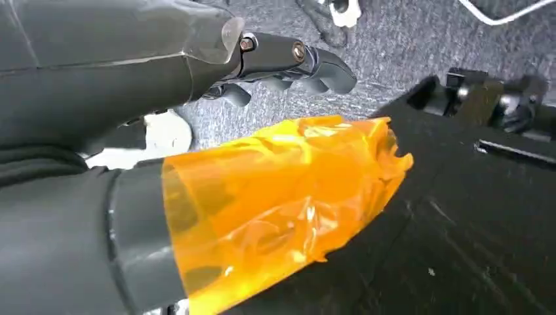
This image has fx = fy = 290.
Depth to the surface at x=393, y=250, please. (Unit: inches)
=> 3.1 inches.
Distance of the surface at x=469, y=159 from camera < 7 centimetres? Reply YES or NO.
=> NO.
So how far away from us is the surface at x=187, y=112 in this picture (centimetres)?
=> 90.6 centimetres.
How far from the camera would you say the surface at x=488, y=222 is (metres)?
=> 0.082 metres.
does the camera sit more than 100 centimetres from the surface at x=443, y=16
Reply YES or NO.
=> NO.
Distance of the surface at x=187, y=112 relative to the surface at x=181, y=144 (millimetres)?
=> 104 millimetres.
